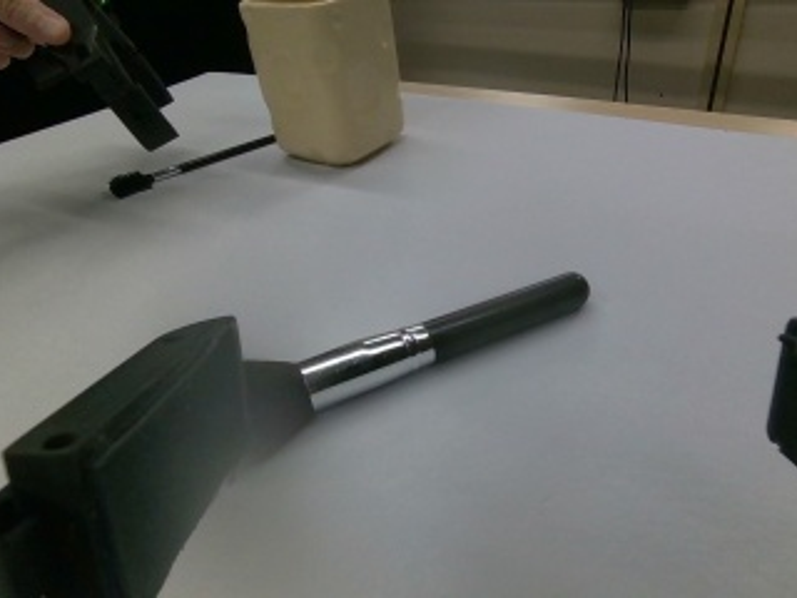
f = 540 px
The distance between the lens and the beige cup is 35.0cm.
